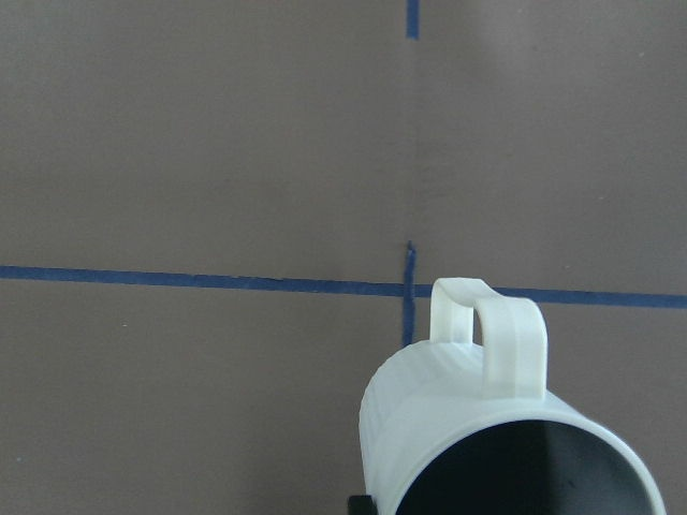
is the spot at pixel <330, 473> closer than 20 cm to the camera no
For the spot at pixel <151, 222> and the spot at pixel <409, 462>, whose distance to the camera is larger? spot at pixel <151, 222>
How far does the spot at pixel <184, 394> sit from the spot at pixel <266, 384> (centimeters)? 5.5
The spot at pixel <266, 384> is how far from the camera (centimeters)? 32.2
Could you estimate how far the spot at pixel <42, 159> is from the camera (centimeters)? 30.7
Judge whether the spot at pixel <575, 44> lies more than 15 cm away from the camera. yes
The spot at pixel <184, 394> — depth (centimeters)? 32.5
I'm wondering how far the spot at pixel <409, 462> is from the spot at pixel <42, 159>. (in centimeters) 28.7
